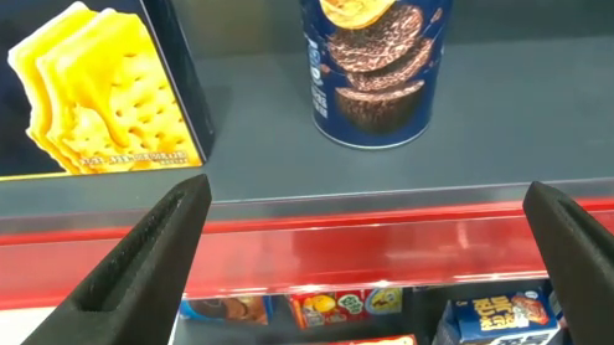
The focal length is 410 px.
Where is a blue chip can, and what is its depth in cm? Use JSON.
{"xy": [372, 62], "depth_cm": 17.0}
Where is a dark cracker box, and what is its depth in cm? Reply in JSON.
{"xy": [62, 81], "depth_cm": 16.7}
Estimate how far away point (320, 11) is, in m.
0.159
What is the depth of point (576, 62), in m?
0.250
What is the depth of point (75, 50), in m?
0.158
